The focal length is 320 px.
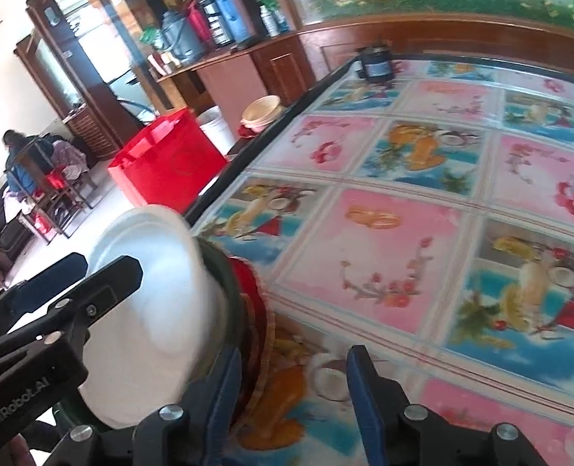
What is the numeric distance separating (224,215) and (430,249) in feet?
0.77

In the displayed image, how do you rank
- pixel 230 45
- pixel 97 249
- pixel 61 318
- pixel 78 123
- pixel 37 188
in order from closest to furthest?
pixel 61 318, pixel 97 249, pixel 230 45, pixel 37 188, pixel 78 123

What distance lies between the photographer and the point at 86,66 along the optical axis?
8.685ft

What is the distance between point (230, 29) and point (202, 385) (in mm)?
1768

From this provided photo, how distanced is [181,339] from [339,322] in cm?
11.4

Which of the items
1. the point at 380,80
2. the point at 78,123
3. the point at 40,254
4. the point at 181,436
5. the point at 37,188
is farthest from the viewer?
the point at 78,123

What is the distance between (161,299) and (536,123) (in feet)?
1.50

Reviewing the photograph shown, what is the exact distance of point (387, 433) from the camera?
0.216 feet

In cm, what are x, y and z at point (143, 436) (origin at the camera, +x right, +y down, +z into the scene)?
(-3.6, 4.9, 6.1)

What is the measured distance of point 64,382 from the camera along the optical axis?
0.241 feet

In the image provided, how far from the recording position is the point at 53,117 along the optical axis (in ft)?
11.83

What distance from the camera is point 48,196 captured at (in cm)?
230.5

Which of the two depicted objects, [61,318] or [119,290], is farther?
[119,290]

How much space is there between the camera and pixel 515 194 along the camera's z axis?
0.24 m

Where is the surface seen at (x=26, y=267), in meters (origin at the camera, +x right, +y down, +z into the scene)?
(-2.899, 0.275, 2.631)

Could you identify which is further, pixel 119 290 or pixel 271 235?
pixel 271 235

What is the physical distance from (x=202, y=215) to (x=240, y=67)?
125.1cm

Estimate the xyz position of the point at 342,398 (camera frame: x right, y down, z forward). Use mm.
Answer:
(36, 107, 184)

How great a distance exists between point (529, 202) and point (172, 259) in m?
0.30

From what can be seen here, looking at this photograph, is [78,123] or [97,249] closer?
[97,249]

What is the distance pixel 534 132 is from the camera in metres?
0.29

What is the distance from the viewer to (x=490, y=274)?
202mm

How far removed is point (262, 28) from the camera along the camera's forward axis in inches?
51.25
